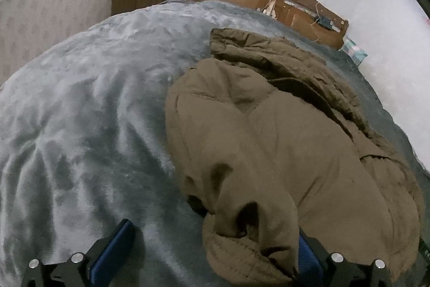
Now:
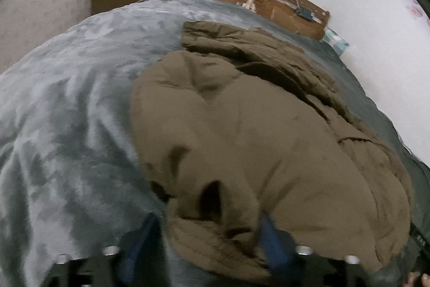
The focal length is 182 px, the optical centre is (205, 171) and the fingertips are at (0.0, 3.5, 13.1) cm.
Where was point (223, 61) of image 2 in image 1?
[253, 72]
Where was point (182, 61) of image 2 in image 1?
[218, 72]
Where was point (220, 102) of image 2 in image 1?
[257, 116]
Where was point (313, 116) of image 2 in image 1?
[339, 133]
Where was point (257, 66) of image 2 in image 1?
[289, 82]
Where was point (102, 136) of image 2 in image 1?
[134, 142]
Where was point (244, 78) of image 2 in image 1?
[278, 93]
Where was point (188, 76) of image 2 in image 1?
[225, 88]
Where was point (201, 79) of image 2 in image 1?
[237, 91]
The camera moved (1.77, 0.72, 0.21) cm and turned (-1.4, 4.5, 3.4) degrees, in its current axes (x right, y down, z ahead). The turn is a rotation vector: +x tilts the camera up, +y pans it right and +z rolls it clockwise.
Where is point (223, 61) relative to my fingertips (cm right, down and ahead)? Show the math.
In image 1: (253, 72)
Lens distortion: too large to triangulate
Depth by eye ≈ 19.1 cm
Right of the camera ≈ 2.1 cm
Down from the camera ≈ -13.4 cm
Offset = (right, down, depth) - fingertips = (2.1, -13.4, 19.1) - (0.0, 3.5, 13.1) = (2.1, -16.9, 6.0) cm
Would the fingertips close on that exact spot? no
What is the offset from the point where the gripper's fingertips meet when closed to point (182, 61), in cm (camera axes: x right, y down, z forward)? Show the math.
In image 1: (218, 72)
Lens distortion: too large to triangulate
Depth by eye ≈ 17.7 cm
Right of the camera ≈ -2.6 cm
Down from the camera ≈ -12.4 cm
Offset = (right, down, depth) - fingertips = (-2.6, -12.4, 17.7) - (0.0, 3.5, 13.1) = (-2.6, -15.9, 4.6) cm
Would the fingertips close on that exact spot? no
